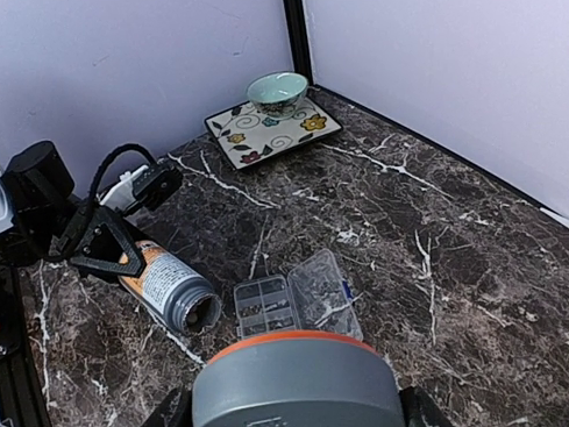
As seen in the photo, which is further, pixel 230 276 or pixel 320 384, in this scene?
pixel 230 276

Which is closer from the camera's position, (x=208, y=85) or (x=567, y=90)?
(x=567, y=90)

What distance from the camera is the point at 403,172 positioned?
0.607 metres

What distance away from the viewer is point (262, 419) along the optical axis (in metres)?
0.071

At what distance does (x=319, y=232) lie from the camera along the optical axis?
1.798 feet

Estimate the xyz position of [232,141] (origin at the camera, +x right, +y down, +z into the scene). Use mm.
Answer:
(-97, -133, 724)

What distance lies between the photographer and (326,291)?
0.476 meters

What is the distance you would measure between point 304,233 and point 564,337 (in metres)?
0.367

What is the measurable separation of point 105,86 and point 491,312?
0.722m

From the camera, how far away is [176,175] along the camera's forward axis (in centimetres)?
40.9

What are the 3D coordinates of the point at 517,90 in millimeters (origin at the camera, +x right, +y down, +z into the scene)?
(326, -173, 476)

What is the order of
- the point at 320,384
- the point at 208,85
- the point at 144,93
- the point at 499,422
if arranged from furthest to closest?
the point at 208,85, the point at 144,93, the point at 499,422, the point at 320,384

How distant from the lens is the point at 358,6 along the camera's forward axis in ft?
2.142

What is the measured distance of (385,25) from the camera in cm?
62.6

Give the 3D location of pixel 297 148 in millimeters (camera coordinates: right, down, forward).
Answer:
(22, -114, 694)

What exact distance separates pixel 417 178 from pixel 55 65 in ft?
2.117

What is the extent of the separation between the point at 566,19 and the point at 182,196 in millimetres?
624

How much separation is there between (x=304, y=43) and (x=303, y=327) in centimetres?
65.5

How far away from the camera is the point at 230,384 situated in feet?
0.245

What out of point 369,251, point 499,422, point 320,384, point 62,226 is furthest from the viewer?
point 369,251

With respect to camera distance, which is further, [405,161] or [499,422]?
[405,161]

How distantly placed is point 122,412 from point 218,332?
0.151 meters

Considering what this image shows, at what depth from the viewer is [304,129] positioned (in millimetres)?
712
